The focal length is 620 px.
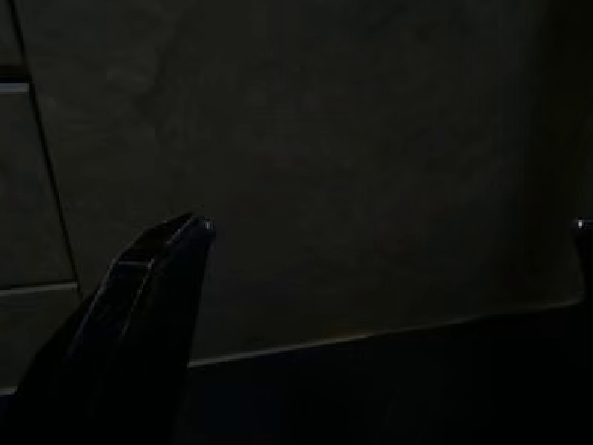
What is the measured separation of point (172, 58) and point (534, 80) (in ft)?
0.849

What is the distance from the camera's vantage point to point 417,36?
0.372 meters

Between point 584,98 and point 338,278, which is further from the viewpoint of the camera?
point 338,278

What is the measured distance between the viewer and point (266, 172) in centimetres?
46.5

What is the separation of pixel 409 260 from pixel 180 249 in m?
0.562

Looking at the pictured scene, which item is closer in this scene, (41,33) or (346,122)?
(41,33)

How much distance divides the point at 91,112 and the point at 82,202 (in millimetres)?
96

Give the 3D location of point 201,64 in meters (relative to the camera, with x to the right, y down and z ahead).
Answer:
(-0.055, -0.093, 0.359)

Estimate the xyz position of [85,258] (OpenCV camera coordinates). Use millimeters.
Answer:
(-169, 28, 517)

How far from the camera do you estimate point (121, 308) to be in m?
0.082

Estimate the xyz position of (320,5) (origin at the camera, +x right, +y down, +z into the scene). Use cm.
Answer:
(1.3, -12.2, 33.6)

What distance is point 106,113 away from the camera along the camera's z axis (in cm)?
37.9

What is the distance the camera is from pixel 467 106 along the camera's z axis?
0.443 m

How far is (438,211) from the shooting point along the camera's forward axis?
1.882 feet

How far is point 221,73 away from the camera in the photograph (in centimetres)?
36.7

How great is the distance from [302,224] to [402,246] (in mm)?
122

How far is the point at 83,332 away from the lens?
0.079m

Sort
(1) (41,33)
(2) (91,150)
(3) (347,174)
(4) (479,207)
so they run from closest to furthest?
1. (1) (41,33)
2. (2) (91,150)
3. (3) (347,174)
4. (4) (479,207)

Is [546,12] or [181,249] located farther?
[546,12]

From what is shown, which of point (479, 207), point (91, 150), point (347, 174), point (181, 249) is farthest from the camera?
point (479, 207)

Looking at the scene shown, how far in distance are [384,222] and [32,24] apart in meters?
0.344

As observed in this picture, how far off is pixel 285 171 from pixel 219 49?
0.448 feet

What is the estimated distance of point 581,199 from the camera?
604mm
